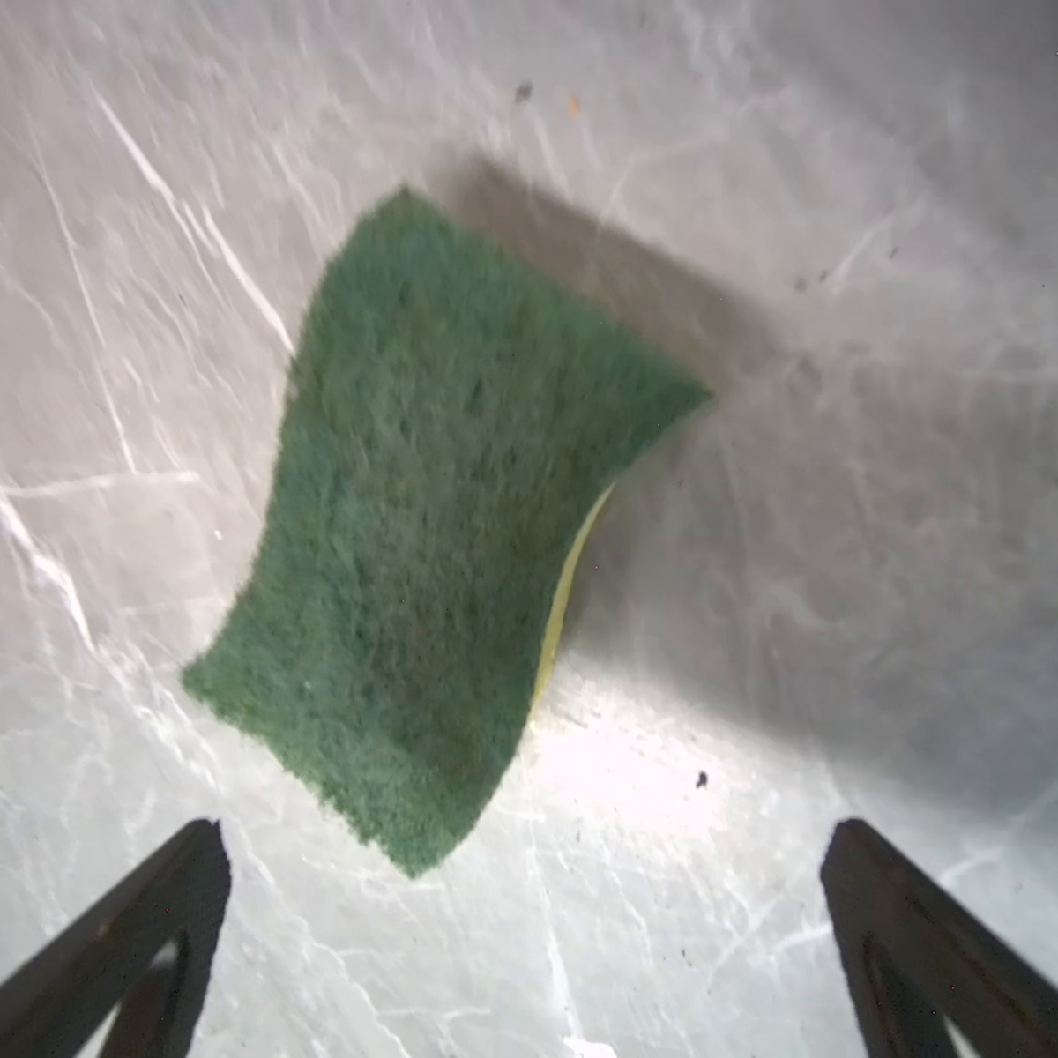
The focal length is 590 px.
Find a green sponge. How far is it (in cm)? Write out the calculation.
Position in the image: (479, 398)
Endpoints: (283, 763), (547, 279)
Apparent size = √((547 − 283)² + (763 − 279)²) = 551 px
Physical size ≈ 10.8 cm
Depth = focal length × physical size / apparent size = 590 × 10.8 / 551 = 11.6 cm
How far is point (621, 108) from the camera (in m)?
0.117
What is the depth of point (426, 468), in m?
0.111
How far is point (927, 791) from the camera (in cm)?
11.8
